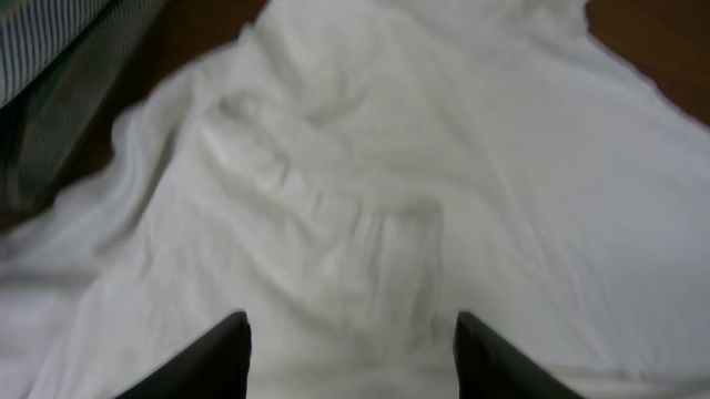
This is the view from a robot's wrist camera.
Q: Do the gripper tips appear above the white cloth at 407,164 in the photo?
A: no
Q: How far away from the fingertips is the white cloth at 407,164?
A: 16.1 cm
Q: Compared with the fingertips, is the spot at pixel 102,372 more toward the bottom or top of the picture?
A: bottom
